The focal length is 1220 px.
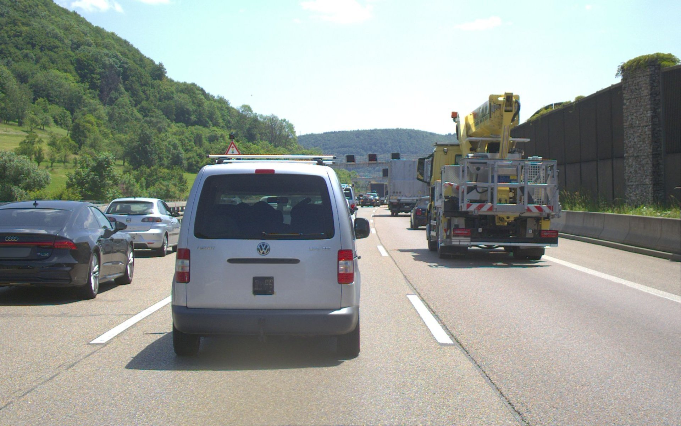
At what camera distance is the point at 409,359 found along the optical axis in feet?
37.1

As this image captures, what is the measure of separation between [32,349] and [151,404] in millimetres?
3539

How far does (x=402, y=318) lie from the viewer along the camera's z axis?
15.0 meters

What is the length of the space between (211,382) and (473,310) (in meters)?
6.81

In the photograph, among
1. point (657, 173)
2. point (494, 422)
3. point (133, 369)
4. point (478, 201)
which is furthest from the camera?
point (657, 173)

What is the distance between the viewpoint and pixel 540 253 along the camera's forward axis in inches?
1116

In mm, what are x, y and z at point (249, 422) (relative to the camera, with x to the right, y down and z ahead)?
(-594, 1425, 8163)

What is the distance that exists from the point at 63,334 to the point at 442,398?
544 centimetres

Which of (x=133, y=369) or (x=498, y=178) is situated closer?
(x=133, y=369)

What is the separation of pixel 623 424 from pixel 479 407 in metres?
1.14

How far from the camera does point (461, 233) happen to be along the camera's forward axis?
27.6 meters

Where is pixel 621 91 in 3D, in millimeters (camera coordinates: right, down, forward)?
(10871, -4479, 46681)

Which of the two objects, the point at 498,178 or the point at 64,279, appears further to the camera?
the point at 498,178

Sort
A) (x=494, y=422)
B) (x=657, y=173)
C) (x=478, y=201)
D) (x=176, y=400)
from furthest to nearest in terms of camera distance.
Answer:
(x=657, y=173) → (x=478, y=201) → (x=176, y=400) → (x=494, y=422)

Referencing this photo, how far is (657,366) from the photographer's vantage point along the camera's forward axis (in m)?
10.9

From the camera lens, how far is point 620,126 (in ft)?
154

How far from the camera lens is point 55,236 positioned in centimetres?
1624

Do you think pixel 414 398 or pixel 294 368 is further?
pixel 294 368

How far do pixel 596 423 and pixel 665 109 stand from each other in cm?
3483

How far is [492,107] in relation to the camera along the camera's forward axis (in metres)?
29.0

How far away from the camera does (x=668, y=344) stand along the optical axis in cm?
1249

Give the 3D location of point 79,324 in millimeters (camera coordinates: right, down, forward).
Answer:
(-3007, 1335, 14112)

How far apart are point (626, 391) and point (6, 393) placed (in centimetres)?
478
